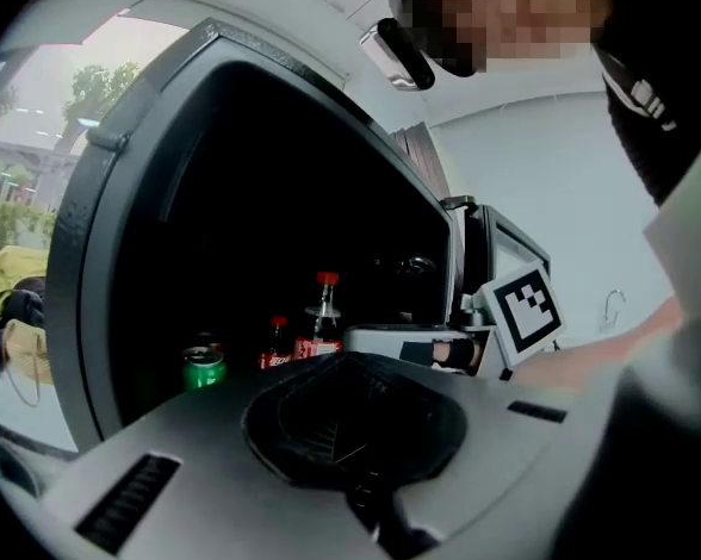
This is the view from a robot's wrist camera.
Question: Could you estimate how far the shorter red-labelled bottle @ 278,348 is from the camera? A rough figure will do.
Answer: 29 centimetres

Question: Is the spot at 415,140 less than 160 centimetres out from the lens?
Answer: yes

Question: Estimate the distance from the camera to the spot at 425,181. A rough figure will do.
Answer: 20 centimetres

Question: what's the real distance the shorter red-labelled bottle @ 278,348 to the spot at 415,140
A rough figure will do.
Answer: 108 centimetres

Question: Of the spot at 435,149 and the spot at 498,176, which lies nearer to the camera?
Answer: the spot at 435,149

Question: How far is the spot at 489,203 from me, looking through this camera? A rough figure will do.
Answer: 118 centimetres

